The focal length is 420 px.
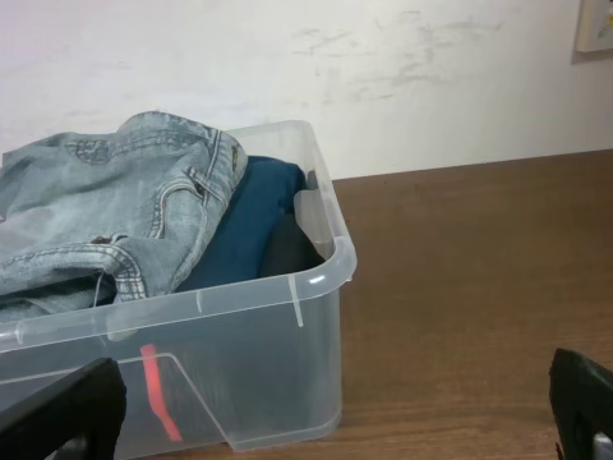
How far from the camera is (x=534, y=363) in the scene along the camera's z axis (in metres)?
0.290

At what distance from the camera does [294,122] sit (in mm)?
424

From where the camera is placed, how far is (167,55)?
0.564 metres

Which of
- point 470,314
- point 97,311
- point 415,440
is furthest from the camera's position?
point 470,314

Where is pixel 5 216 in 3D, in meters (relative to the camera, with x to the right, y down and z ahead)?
(-0.272, -0.012, 0.381)

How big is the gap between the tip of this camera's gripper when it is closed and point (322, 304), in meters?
0.104

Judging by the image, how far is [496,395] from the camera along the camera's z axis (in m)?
0.272

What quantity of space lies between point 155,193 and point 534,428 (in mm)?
290

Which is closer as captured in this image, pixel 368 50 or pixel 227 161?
pixel 227 161

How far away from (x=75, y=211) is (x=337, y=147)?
1.217 feet

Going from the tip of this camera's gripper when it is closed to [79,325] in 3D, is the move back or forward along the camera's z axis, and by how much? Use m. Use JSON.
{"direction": "forward", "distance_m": 0.094}

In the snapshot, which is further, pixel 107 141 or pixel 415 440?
pixel 107 141

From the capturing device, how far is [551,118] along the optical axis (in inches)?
22.48

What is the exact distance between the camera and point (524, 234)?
431 mm

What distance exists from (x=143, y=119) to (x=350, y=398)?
27.6 cm

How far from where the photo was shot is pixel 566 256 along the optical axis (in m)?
0.391

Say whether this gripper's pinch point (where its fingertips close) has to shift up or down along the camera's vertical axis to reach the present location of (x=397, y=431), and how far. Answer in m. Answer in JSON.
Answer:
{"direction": "down", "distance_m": 0.093}

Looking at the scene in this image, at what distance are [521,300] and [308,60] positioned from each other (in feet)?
1.317

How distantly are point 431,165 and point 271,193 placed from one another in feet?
1.183

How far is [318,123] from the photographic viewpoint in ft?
1.963

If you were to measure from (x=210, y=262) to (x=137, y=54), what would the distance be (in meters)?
0.424

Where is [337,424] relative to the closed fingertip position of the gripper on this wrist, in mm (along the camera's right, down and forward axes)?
(18, 94, 177)

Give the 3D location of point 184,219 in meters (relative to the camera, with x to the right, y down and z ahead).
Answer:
(-0.081, -0.007, 0.278)

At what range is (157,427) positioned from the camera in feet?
0.820

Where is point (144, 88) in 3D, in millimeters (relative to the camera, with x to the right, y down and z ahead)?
(-226, -198, 585)

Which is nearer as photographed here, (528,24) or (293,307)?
(293,307)

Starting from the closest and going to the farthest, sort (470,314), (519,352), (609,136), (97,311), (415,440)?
(97,311) < (415,440) < (519,352) < (470,314) < (609,136)
